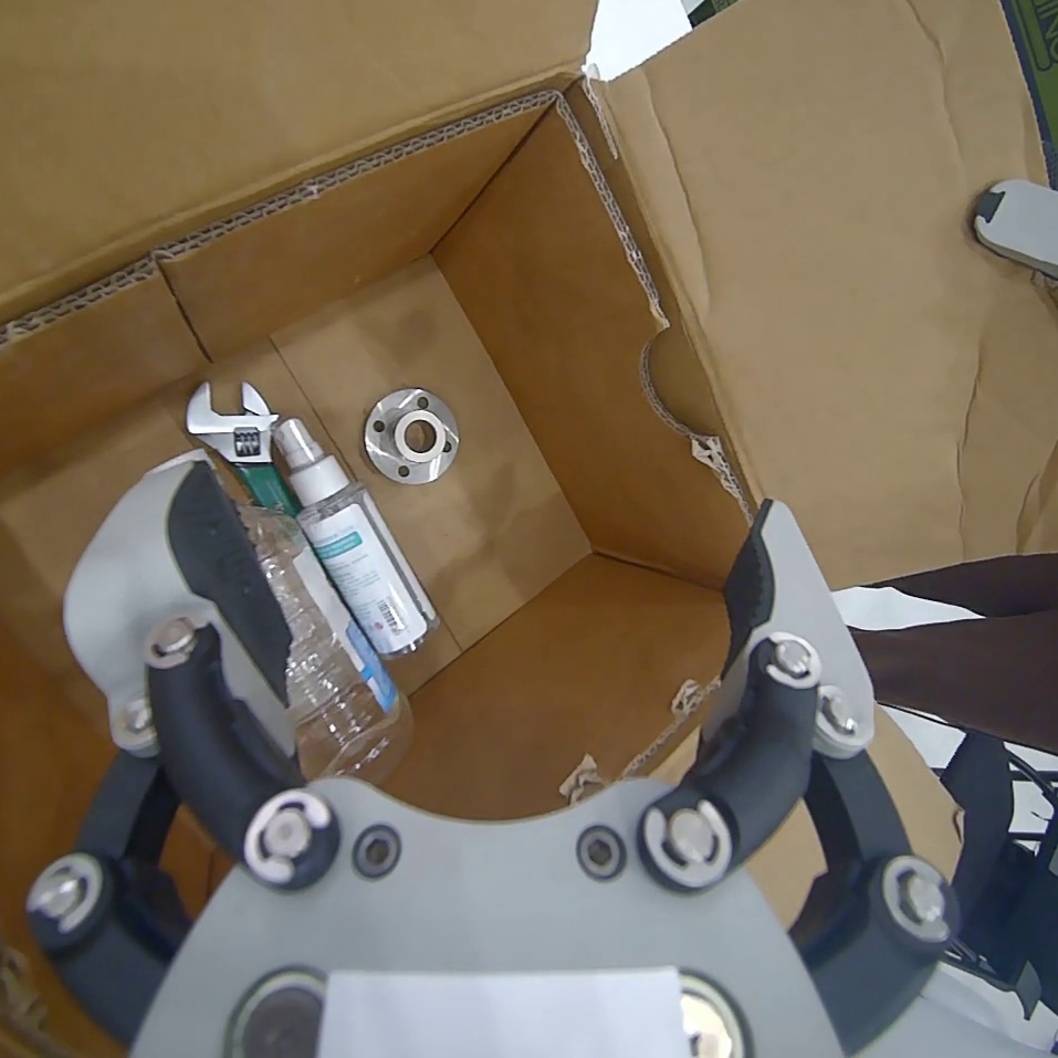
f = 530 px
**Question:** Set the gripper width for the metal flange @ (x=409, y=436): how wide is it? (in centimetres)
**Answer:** 5.4 centimetres

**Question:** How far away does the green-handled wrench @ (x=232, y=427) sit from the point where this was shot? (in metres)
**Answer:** 0.261 metres

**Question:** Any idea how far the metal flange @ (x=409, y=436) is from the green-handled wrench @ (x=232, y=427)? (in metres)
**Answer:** 0.092 metres

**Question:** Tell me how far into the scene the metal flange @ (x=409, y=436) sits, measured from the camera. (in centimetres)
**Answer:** 30.1 centimetres

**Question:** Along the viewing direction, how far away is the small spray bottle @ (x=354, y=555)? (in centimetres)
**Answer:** 26.6 centimetres

